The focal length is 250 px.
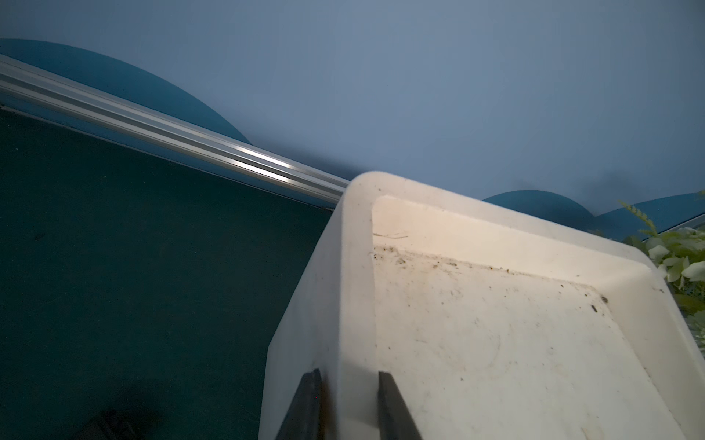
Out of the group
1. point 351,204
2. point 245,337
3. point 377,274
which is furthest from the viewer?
point 245,337

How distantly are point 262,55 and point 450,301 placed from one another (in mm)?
325

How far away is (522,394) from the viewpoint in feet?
0.46

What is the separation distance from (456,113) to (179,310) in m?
0.43

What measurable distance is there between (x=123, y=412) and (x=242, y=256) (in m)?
0.19

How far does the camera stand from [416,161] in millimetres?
412

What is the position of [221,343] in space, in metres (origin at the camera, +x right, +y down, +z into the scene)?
(-0.152, 0.122, 0.295)

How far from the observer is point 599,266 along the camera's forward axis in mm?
184

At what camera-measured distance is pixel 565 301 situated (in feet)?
0.62

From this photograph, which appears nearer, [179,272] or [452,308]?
[452,308]

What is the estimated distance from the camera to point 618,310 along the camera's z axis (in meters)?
0.20

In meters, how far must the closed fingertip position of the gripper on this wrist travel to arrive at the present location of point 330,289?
0.03

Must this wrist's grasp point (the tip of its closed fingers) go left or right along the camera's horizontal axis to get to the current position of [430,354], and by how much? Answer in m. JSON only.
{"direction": "right", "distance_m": 0.045}

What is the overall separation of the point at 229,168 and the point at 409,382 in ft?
1.20

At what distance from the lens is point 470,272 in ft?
0.55

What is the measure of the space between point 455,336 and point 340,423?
0.319 ft

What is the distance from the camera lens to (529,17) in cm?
24.9

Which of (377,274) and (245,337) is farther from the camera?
(245,337)

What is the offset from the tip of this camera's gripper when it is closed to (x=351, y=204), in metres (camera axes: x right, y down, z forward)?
(0.001, -0.063, 0.018)

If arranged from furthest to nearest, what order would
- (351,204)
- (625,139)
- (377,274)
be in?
(625,139) > (377,274) > (351,204)

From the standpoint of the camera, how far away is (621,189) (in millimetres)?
432

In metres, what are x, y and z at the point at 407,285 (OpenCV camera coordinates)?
(0.036, 0.029, 0.150)

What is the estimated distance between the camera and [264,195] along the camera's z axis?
0.42 m

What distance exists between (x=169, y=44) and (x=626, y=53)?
51.7 centimetres

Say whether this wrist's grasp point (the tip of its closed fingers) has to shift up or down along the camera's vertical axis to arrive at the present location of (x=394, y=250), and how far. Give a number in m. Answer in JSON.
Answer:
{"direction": "up", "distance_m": 0.040}

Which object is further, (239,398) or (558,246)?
(239,398)

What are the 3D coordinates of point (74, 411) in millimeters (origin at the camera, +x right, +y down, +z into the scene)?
(-255, 153, 227)
